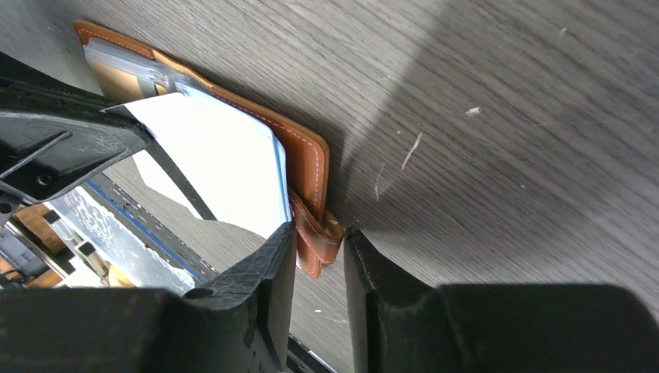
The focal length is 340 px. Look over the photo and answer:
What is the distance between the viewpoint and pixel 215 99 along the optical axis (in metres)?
0.133

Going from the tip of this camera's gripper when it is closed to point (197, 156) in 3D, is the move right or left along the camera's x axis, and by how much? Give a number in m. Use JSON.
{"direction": "left", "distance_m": 0.059}

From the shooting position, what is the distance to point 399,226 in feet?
0.444

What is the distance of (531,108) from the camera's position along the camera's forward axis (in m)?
0.081

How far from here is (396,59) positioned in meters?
0.092

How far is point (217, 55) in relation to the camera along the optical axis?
0.132 metres

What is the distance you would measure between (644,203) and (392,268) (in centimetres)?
6.2

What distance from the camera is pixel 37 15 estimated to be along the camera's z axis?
0.201 m

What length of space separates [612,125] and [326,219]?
0.103 metres

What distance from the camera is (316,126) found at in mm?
126

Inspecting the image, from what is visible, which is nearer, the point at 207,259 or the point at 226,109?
the point at 226,109

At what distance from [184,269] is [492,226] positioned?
35.9cm

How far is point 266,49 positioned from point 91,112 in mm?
102

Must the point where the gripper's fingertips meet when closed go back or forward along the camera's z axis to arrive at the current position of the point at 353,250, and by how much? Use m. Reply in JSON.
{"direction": "back", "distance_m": 0.039}

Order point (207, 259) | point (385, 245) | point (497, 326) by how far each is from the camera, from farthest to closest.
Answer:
point (207, 259) > point (385, 245) > point (497, 326)

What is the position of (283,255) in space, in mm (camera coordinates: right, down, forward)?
(-13, 20, 105)

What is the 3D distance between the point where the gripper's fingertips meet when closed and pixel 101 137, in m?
0.117

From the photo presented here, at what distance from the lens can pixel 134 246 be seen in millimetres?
471

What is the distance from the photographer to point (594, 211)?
3.45 inches

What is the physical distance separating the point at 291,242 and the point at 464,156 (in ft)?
0.219

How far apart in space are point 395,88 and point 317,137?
37 millimetres

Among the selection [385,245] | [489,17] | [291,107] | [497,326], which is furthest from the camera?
[385,245]

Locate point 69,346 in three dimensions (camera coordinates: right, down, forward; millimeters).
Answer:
(-24, 15, 31)

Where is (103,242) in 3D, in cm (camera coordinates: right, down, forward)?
(-42.5, 10.0, 63.8)

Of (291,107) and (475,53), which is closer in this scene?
(475,53)

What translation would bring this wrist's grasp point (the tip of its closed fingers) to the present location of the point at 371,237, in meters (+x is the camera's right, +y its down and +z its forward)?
(0.024, 0.003, 0.001)

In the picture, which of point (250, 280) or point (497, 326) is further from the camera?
point (250, 280)
